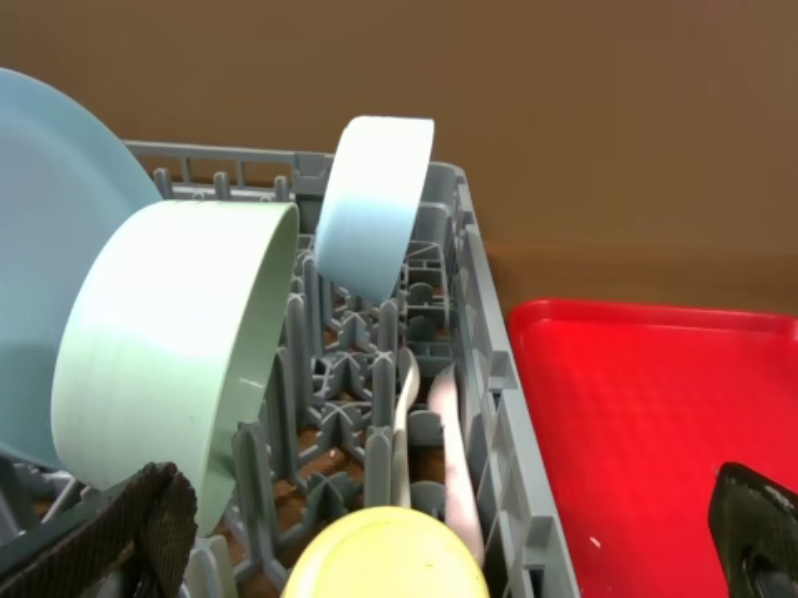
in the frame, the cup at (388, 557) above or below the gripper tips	below
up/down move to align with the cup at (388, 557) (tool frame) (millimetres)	down: 59
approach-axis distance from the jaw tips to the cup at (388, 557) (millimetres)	33
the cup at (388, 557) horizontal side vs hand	left
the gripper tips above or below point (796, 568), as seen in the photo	above
